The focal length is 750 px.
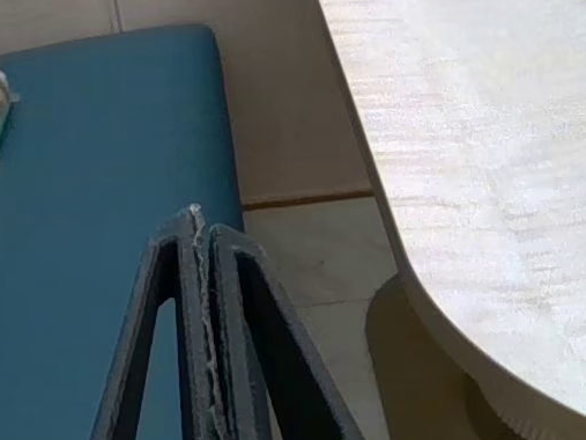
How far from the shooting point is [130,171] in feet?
3.268

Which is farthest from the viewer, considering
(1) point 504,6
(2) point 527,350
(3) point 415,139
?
(1) point 504,6

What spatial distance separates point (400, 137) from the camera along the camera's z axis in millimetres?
500

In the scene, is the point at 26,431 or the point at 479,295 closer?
the point at 479,295

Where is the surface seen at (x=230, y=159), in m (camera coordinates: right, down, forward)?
(-0.090, -0.084, 1.050)

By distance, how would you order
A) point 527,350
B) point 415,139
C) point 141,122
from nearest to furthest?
point 527,350 < point 415,139 < point 141,122

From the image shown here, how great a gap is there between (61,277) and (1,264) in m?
0.087

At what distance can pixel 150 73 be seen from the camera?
120.4cm

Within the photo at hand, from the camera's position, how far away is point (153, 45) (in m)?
1.287

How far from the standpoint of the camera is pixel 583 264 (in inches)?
15.93

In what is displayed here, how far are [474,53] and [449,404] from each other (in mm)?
759

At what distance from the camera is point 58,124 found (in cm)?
110.0

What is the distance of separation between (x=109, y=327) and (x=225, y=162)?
0.338 metres

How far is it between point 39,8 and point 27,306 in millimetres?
724

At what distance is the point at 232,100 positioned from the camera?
1.508m

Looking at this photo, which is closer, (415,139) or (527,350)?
(527,350)

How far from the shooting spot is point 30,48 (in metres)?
1.349

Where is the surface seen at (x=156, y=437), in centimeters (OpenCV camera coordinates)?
(-12.0, 19.2, 64.7)

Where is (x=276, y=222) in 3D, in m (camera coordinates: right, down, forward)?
(-0.041, 0.006, 1.619)

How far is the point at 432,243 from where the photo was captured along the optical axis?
1.373 feet

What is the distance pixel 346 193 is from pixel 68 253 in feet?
3.006

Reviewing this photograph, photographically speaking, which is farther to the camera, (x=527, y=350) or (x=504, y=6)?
(x=504, y=6)

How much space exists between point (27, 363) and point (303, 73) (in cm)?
91.8
